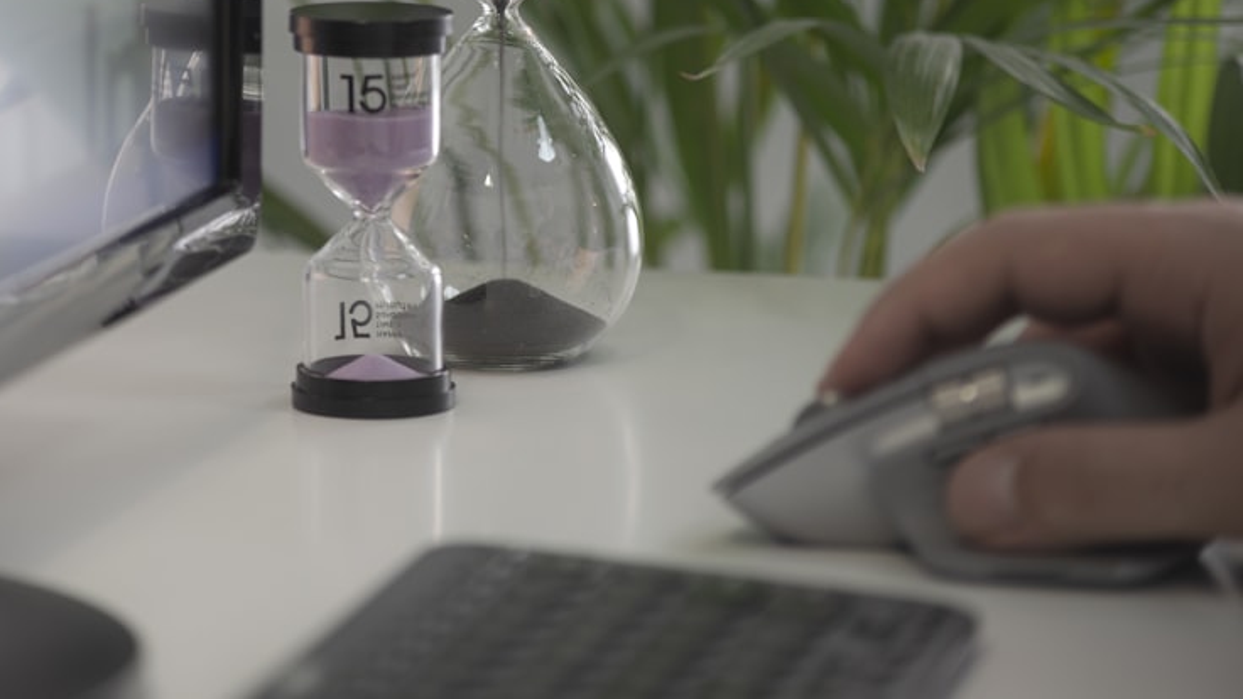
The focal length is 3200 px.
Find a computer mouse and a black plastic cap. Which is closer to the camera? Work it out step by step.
Computer mouse: pixel (921, 446), depth ≈ 70.3 cm
Black plastic cap: pixel (374, 395), depth ≈ 84.0 cm
Comparison: 70.3 < 84.0
Answer: computer mouse
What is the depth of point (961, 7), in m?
1.15
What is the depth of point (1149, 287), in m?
0.72
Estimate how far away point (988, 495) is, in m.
0.69
